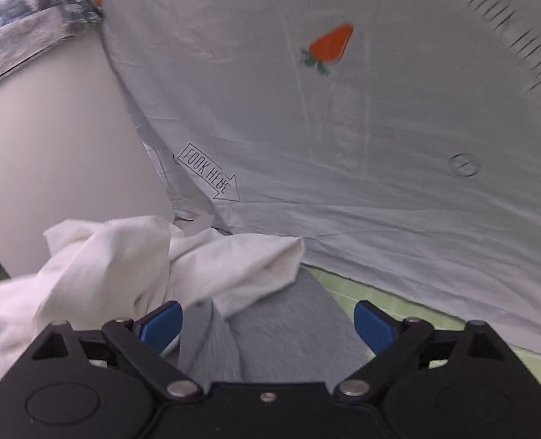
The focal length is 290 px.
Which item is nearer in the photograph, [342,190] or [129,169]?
[342,190]

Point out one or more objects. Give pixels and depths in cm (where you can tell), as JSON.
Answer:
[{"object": "green gridded mat", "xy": [375, 293], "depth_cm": 36.9}, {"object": "grey garment", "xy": [284, 331]}, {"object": "white garment", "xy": [114, 268]}, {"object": "pale grey printed sheet", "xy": [402, 202], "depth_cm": 34.4}]

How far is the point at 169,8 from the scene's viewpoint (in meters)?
0.304

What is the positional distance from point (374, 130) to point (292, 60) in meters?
0.117

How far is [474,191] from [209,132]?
379 mm

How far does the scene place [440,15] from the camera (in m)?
0.165

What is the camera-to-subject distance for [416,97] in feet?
0.782

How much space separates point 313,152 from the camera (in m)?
0.373

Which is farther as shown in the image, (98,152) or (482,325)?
(98,152)

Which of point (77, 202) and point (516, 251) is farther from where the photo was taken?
point (77, 202)

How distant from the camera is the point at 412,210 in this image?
0.341m

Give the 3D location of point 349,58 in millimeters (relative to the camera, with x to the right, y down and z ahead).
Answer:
(76, -156, 247)

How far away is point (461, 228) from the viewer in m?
0.303

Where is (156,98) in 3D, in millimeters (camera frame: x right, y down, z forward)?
(-200, -214, 461)

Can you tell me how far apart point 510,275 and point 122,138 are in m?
0.682

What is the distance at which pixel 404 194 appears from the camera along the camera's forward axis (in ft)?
1.102

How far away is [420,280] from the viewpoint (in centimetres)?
34.7

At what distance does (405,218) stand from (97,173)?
1.761 ft
